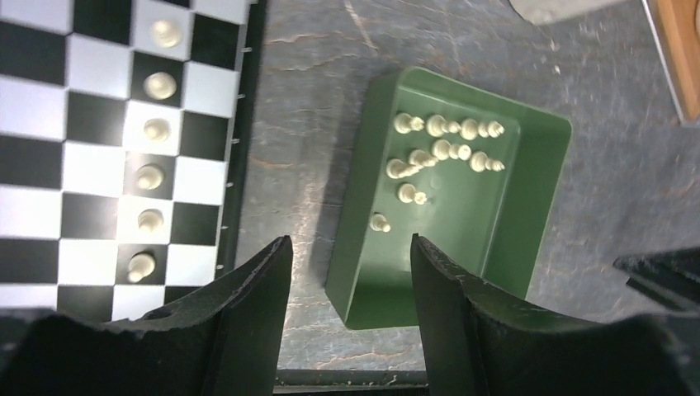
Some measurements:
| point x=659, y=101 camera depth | 44.6 cm |
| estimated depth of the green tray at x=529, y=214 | 34.7 cm |
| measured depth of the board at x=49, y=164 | 21.6 cm |
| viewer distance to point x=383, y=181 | 32.2 cm |
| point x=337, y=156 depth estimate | 30.2 cm |
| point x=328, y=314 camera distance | 33.1 cm |
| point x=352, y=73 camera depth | 29.2 cm |
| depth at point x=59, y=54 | 20.8 cm |
